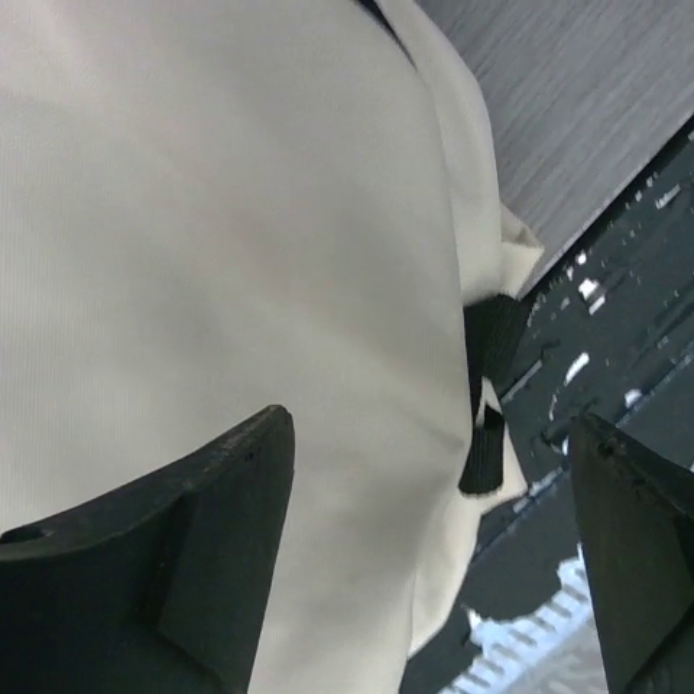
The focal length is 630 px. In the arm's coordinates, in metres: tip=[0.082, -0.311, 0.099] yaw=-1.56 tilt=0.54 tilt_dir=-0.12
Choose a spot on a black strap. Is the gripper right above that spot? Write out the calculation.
Black strap: at (496, 317)
Where the gripper would land: (423, 392)
Error right in the picture ≈ 0.022 m
Error up in the picture ≈ 0.017 m
Picture right, in the arm's axes = (cos(yaw), sin(yaw)) = (cos(-1.56), sin(-1.56)) = (0.011, -1.000)
Picture up, in the arm's axes = (-sin(yaw), cos(yaw)) = (1.000, 0.011)
Move = error right × picture right + error up × picture up = 0.022 × (0.011, -1.000) + 0.017 × (1.000, 0.011) = (0.017, -0.022) m
Target = tip + move = (0.082, -0.311) + (0.017, -0.022) = (0.099, -0.333) m
Length of the move = √(0.017² + (-0.022)²) = 0.028 m
Lined up (within 0.02 m)? 0.028 ≥ 0.02, so no
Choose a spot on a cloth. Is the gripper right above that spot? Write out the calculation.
Cloth: at (169, 223)
Where the gripper would land: (423, 392)
Error right in the picture ≈ -0.063 m
Error up in the picture ≈ 0.045 m
Picture right, in the arm's axes = (cos(yaw), sin(yaw)) = (cos(-1.56), sin(-1.56)) = (0.011, -1.000)
Picture up, in the arm's axes = (-sin(yaw), cos(yaw)) = (1.000, 0.011)
Move = error right × picture right + error up × picture up = -0.063 × (0.011, -1.000) + 0.045 × (1.000, 0.011) = (0.044, 0.063) m
Target = tip + move = (0.082, -0.311) + (0.044, 0.063) = (0.126, -0.248) m
Length of the move = √(0.044² + 0.063²) = 0.077 m
Lined up (within 0.02 m)? 0.077 ≥ 0.02, so no
